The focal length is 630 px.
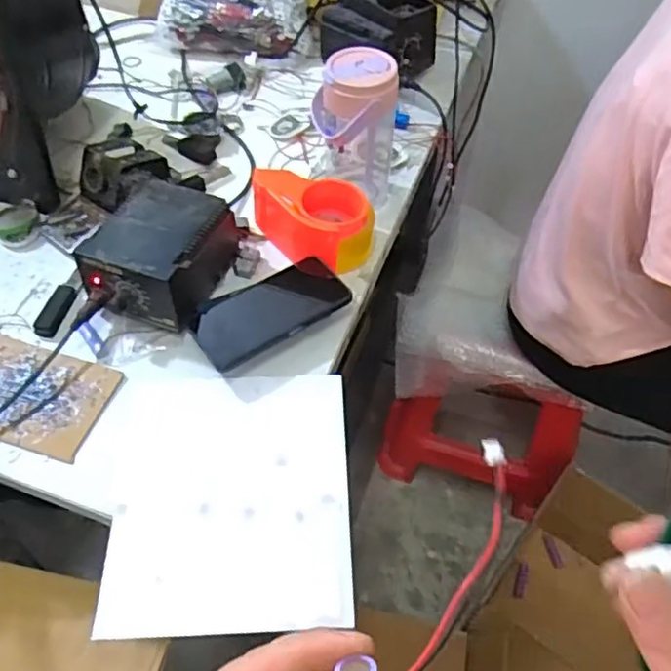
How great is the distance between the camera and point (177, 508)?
0.57m

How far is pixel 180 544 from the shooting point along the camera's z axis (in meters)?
0.55

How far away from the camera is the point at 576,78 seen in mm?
1413

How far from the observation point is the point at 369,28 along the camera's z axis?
0.91m

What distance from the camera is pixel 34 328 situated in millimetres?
694

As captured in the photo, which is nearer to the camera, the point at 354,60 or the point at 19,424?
the point at 19,424

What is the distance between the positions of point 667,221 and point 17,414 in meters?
0.68

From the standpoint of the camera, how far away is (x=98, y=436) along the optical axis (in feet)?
2.01

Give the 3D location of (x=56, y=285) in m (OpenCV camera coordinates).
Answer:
(-0.319, -0.057, 0.722)

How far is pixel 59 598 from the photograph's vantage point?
66.1 centimetres

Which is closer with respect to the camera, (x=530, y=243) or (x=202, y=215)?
(x=202, y=215)

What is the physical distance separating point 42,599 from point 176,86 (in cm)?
73.2

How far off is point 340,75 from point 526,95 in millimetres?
963

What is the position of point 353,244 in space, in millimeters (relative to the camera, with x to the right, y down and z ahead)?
(21, -105, 731)

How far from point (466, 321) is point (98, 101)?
2.234 ft

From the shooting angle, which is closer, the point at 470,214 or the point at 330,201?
the point at 330,201

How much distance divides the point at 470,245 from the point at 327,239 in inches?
21.36

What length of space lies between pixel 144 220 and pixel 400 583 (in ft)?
3.17

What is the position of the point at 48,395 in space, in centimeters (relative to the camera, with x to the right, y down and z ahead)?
(-29.1, 6.1, 64.1)

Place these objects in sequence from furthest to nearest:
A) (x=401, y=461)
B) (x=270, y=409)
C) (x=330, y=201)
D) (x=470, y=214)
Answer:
(x=401, y=461) > (x=470, y=214) > (x=330, y=201) > (x=270, y=409)

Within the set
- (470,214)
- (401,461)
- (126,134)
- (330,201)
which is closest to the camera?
(330,201)

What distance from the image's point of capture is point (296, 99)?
37.12 inches

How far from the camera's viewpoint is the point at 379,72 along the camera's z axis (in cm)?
67.6
